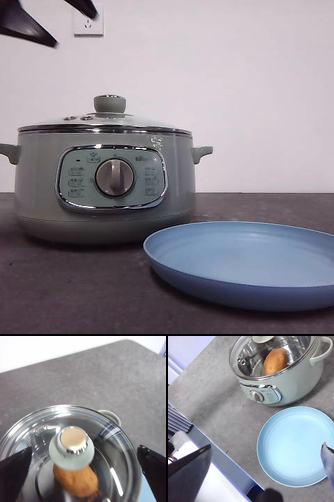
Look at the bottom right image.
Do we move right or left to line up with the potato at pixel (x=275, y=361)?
Right.
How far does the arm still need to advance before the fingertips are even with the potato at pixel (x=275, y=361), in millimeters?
334 millimeters.
